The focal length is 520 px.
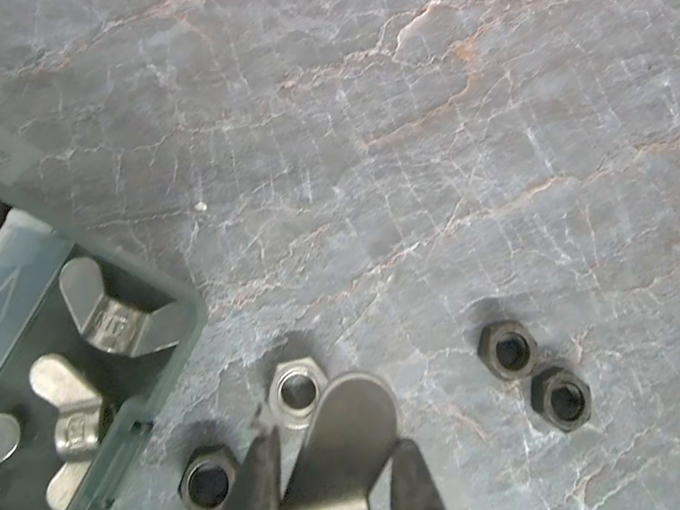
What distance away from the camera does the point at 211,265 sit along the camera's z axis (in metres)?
0.22

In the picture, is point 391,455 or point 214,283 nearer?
point 391,455

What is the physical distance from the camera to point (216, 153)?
22.7 centimetres

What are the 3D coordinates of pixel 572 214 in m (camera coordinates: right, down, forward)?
(0.108, -0.019, 0.243)

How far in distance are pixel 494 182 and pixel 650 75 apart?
0.329 feet

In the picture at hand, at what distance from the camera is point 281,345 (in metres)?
0.22

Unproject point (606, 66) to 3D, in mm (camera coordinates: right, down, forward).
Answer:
(134, -89, 250)

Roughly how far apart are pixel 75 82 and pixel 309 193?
0.375 feet

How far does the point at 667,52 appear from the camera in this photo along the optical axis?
10.00 inches

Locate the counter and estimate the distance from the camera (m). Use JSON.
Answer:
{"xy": [461, 70], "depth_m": 0.242}

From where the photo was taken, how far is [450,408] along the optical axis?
0.23 meters

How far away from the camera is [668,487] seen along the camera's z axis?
0.24 metres

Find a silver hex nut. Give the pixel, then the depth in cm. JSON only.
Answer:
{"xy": [297, 391], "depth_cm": 22.0}

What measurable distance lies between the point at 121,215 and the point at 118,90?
53mm

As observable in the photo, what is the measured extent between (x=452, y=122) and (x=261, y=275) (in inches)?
4.33

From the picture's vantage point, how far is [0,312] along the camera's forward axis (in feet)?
0.60

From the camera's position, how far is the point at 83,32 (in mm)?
223

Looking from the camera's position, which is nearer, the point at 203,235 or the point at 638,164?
the point at 203,235
